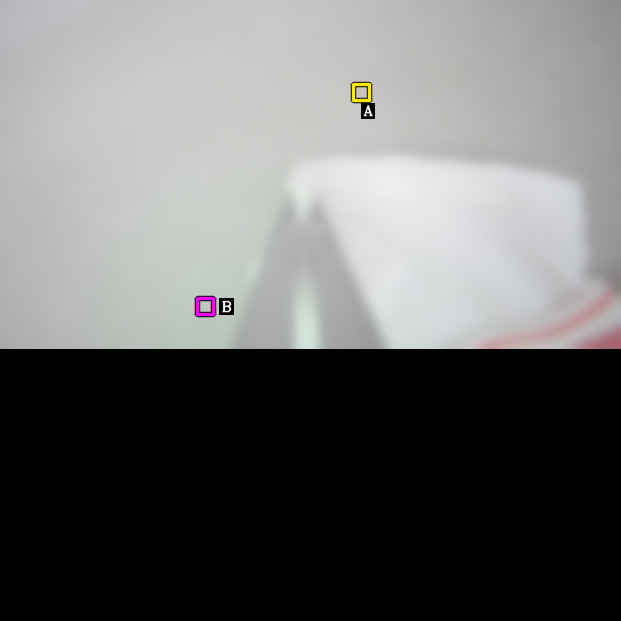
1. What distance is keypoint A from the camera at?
~108 millimetres
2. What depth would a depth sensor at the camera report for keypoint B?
~110 millimetres
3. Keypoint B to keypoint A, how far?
~117 millimetres
